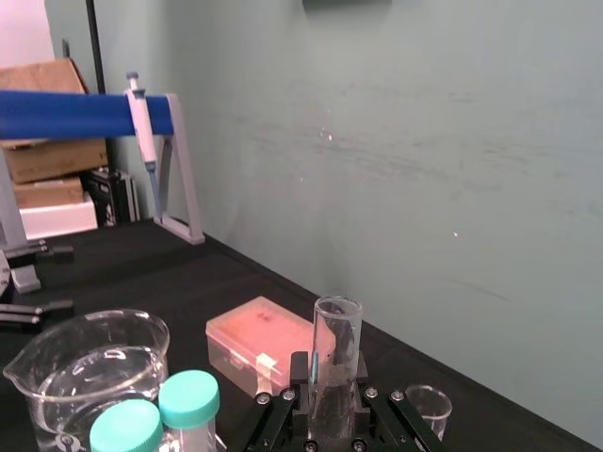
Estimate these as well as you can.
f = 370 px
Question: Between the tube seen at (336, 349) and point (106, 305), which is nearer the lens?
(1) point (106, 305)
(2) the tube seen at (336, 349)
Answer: 2

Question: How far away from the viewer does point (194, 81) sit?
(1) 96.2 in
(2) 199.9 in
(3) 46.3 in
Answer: 3

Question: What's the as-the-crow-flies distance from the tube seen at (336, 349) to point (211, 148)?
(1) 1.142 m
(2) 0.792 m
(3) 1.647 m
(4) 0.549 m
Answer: 1

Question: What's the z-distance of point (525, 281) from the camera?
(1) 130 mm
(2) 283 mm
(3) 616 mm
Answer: 3

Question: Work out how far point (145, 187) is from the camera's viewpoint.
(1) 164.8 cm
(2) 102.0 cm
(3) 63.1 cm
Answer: 1

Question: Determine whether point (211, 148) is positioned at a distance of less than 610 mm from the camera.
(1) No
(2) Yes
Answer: 1

